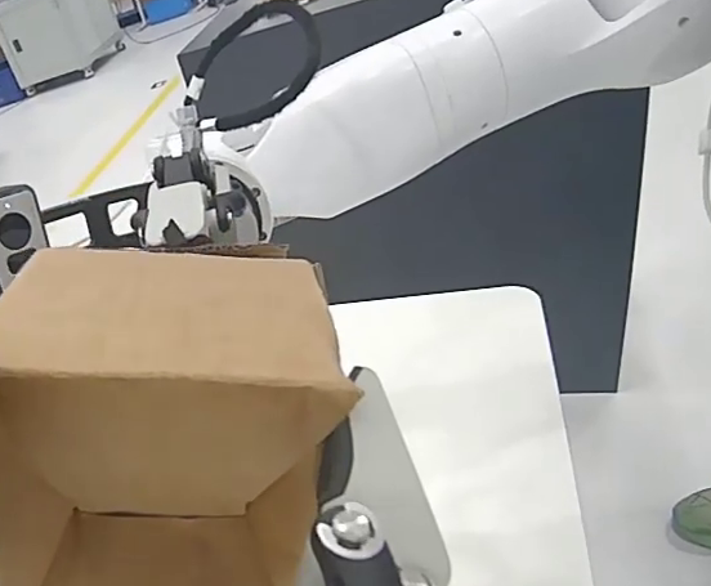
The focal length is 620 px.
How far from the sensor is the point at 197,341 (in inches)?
4.54

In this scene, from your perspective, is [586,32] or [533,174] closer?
[586,32]

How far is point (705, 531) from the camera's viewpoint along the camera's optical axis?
1211 millimetres

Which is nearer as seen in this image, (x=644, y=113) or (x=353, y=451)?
(x=353, y=451)

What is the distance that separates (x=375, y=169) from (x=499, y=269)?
40.46 inches

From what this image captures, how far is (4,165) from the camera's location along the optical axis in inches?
149.35

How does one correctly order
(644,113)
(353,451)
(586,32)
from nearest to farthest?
(353,451) → (586,32) → (644,113)

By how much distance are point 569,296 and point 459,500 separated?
0.958 meters

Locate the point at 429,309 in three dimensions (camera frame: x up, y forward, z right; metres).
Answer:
(-0.020, 0.748, 0.079)

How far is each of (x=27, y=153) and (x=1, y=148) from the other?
471mm

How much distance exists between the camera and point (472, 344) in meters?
0.694

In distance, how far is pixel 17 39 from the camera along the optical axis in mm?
4783

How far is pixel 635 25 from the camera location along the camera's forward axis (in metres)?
0.418

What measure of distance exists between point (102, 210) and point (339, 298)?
114.6 cm

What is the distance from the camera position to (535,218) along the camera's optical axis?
1.318 m

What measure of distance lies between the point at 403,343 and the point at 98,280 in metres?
0.599

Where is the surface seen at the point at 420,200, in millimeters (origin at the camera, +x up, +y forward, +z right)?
(174, 1305, 116)

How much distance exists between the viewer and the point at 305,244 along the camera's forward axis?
1.389 meters

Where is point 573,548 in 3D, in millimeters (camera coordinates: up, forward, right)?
(-189, 499, 160)

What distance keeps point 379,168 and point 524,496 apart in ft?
0.974

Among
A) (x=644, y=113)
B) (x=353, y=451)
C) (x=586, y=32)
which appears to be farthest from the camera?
(x=644, y=113)

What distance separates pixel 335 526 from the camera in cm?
8.9
